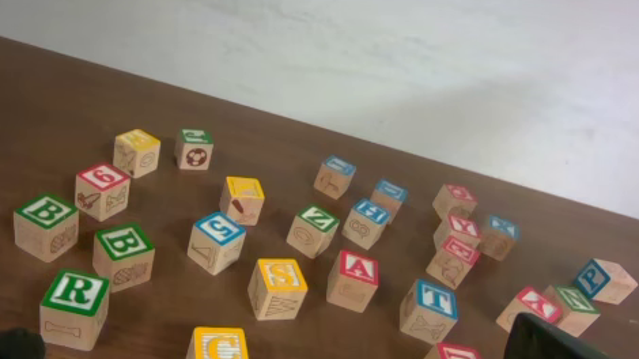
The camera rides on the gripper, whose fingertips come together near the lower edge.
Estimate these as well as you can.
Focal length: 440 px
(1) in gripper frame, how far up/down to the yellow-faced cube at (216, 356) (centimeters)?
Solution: Move 11.4 cm down.
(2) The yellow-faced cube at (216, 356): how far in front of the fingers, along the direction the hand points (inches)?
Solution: Roughly 4.2 in ahead of the tips.
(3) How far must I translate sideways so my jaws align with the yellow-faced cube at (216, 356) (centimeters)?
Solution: Roughly 2.4 cm left.
